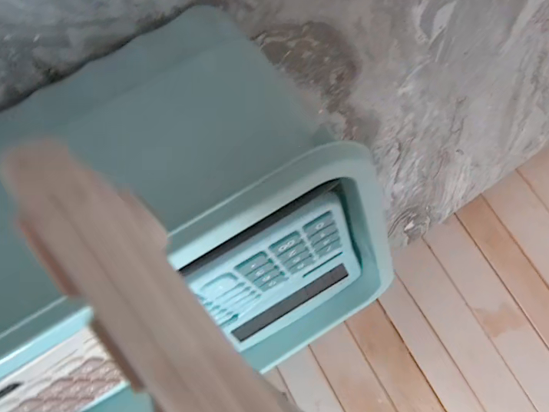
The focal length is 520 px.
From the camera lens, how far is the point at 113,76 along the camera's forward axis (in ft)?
1.011

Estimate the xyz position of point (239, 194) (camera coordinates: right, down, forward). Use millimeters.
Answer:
(-13, -4, 237)

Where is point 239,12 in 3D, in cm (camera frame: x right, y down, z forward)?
(-1.7, -11.0, 34.3)

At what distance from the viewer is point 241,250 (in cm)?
28.0

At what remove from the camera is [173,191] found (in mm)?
252

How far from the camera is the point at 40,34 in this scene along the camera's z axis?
30.7 centimetres

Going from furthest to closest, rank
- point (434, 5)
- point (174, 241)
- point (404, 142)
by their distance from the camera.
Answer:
point (404, 142) > point (434, 5) > point (174, 241)

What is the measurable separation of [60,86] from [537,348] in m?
0.694

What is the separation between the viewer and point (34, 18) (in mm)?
299

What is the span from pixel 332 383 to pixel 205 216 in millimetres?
661

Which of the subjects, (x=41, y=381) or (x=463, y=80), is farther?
(x=463, y=80)

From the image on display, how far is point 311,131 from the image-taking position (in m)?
0.252

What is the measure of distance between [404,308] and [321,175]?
631 mm

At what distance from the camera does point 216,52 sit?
29.4 centimetres

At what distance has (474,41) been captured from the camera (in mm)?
465

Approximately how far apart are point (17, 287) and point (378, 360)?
65.2 cm

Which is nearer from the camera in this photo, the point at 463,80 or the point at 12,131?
the point at 12,131

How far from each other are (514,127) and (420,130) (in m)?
0.193

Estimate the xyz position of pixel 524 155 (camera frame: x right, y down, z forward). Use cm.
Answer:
(38.7, -7.4, 74.1)

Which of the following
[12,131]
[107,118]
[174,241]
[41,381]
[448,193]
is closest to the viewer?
[174,241]

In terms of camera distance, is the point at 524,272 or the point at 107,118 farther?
the point at 524,272

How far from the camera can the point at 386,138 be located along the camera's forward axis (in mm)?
527

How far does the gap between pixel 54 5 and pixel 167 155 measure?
0.097 m
